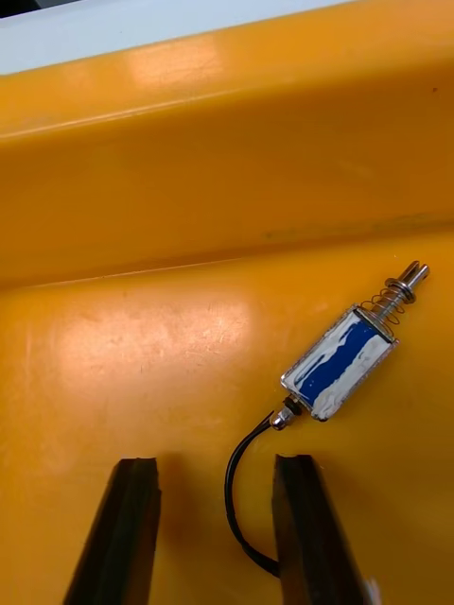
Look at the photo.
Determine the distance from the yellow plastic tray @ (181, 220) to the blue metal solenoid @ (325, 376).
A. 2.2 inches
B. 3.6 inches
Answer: A
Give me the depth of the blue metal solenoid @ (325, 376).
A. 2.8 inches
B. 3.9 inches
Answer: B
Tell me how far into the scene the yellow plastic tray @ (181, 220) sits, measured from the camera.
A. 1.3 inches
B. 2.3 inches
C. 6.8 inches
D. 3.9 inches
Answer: D
